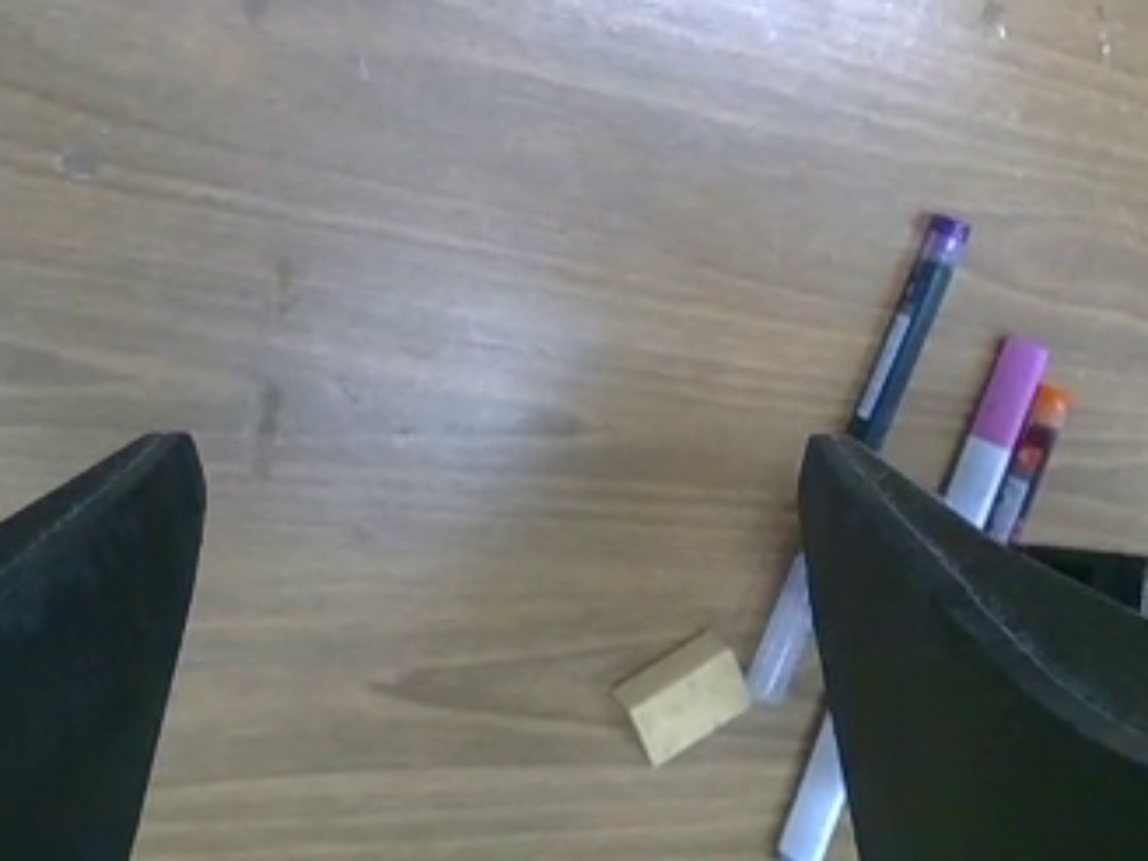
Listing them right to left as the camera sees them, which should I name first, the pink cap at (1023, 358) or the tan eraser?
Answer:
the pink cap
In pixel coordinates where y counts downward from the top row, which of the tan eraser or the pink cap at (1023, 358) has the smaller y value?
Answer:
the pink cap
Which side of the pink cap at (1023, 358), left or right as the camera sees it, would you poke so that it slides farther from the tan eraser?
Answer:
left
